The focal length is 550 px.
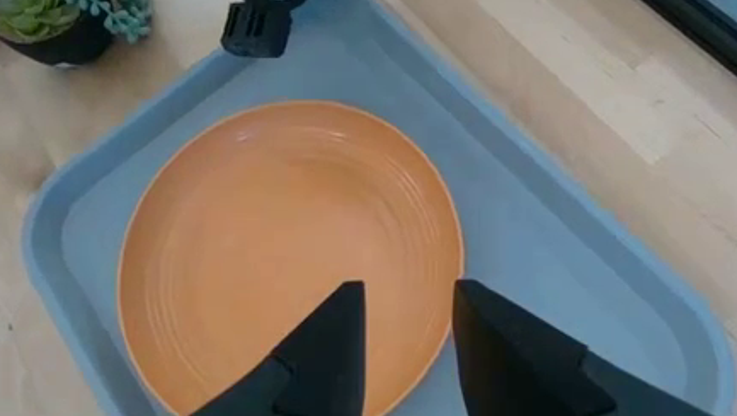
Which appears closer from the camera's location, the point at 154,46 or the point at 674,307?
the point at 674,307

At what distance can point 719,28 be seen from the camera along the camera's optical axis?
16.58 inches

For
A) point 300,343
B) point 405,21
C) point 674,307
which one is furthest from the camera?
point 405,21

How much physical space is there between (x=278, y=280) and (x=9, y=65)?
364mm

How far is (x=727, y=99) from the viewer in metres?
0.41

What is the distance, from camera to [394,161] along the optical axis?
409 mm

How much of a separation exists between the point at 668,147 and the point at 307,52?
0.980 ft

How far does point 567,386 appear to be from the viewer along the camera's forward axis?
2.65 inches

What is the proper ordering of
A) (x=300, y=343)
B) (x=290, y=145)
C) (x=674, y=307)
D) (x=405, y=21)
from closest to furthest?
1. (x=300, y=343)
2. (x=674, y=307)
3. (x=290, y=145)
4. (x=405, y=21)

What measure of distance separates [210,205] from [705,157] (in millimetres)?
369

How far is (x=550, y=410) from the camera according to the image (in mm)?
70

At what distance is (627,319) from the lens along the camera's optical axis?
37.0cm

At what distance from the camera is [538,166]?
15.98 inches

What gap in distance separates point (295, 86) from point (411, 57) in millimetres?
101

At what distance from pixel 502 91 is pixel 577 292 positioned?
0.17m

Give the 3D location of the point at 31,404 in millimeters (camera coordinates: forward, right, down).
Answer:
(413, -257, 150)

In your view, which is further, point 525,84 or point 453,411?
point 525,84

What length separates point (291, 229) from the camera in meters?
0.42

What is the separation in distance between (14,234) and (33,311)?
0.07 meters

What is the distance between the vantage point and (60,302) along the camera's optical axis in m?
0.41

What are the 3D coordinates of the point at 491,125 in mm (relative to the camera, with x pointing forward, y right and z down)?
(425, 94, -63)

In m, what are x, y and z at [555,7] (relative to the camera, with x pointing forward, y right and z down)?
(0.463, 0.156, -0.167)

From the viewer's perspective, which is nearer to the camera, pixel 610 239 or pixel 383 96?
pixel 610 239
